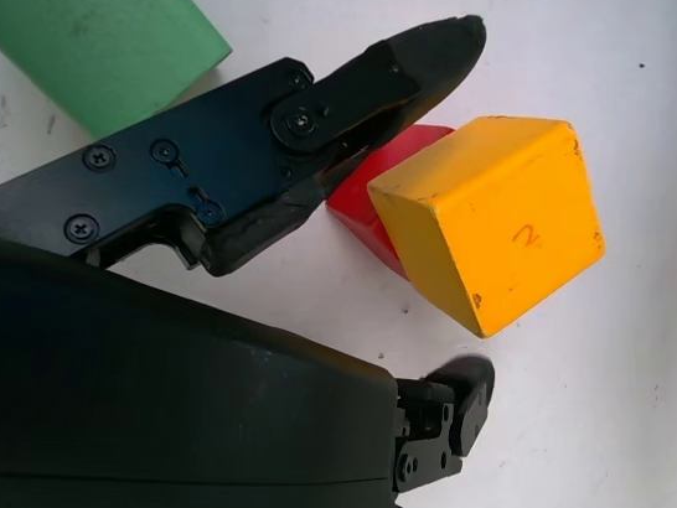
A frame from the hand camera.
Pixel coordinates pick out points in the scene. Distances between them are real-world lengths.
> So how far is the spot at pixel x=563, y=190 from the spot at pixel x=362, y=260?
Roughly 11.3 cm.
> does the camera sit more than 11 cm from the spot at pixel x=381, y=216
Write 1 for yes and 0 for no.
1
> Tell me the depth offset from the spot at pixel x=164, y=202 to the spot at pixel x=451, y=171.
Roughly 5.7 cm.
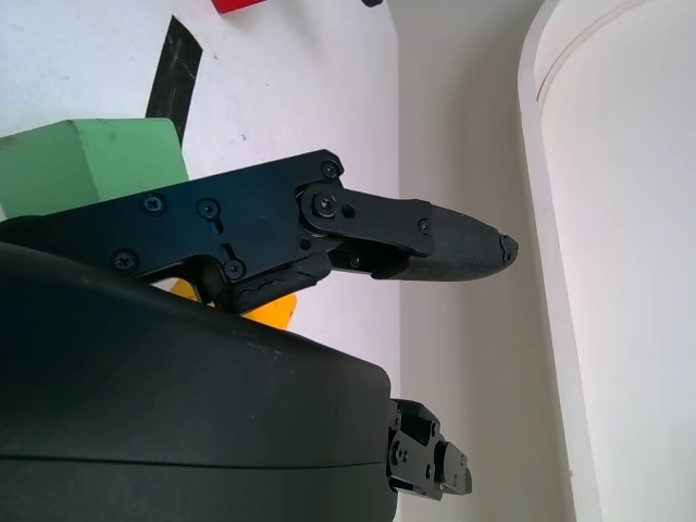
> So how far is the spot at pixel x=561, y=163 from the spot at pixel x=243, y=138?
Roughly 52.6 cm.
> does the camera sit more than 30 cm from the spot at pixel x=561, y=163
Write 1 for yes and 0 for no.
1
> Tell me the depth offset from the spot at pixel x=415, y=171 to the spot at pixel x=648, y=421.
Roughly -25.6 cm.
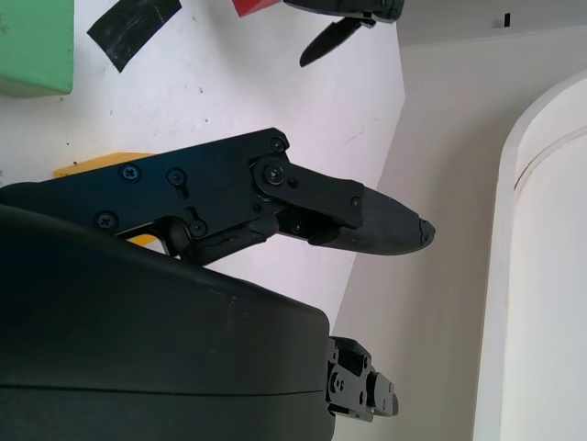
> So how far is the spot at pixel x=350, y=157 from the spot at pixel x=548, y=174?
Roughly 42.4 cm.
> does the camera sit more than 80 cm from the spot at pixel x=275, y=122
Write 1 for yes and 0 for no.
0
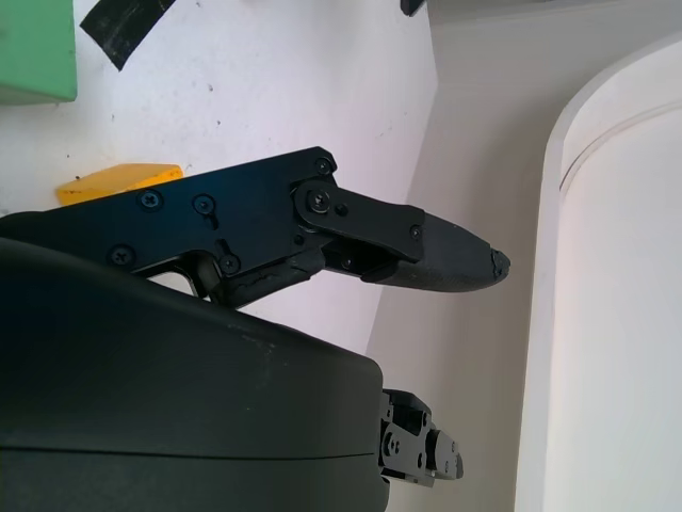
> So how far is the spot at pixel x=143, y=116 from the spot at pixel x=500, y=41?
Roughly 94.9 cm.
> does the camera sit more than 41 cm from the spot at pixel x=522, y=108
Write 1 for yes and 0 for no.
1
